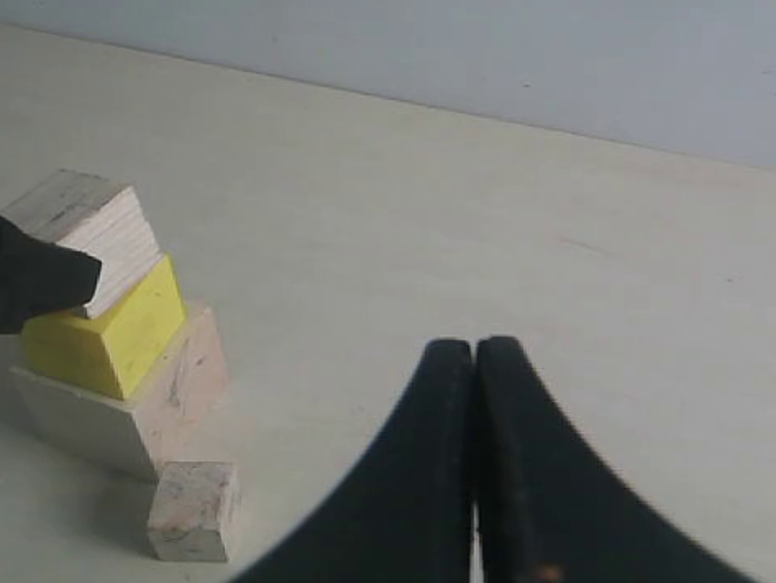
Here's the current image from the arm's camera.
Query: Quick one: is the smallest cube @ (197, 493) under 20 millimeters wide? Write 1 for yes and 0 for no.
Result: 0
